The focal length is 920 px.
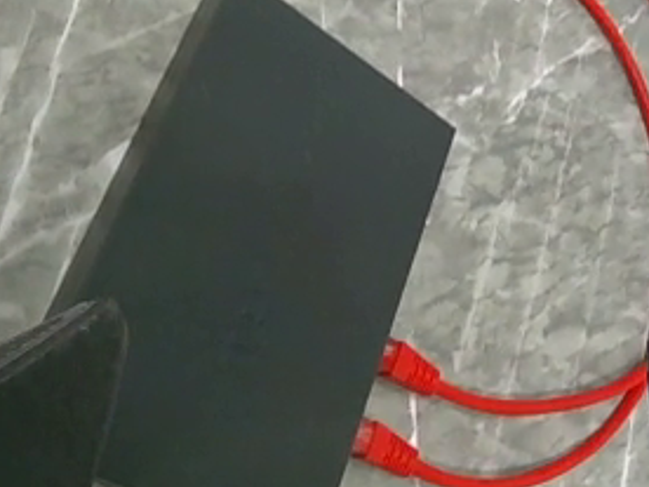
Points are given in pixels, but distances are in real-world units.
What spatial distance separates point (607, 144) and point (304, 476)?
0.756 feet

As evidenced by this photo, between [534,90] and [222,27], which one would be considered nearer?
[222,27]

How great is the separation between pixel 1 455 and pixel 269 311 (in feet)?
0.567

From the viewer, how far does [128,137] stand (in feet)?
0.969

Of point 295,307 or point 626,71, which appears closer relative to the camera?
point 295,307

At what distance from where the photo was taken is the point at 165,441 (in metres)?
0.262

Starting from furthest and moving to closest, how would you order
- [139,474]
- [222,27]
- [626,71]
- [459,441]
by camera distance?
[626,71]
[459,441]
[222,27]
[139,474]

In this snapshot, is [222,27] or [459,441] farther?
[459,441]

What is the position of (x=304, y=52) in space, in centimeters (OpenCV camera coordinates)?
(-0.6, -6.3, 30.4)

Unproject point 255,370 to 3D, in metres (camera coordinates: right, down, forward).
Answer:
(-0.020, 0.038, 0.280)

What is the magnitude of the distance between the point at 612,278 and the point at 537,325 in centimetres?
5.6

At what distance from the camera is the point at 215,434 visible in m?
0.271

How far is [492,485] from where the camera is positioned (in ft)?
1.135

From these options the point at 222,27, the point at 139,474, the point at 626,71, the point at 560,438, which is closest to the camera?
the point at 139,474

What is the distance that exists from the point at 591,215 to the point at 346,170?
6.10 inches

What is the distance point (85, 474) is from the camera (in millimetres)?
141

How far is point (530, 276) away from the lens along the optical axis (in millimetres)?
385

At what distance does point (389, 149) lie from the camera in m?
0.319

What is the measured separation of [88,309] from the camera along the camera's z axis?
0.144 m

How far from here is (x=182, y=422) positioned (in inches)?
10.46

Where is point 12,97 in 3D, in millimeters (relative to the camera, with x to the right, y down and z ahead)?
(-91, -43, 278)

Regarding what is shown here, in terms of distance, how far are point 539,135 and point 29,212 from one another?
0.222 m

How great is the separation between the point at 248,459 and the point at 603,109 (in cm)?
25.1
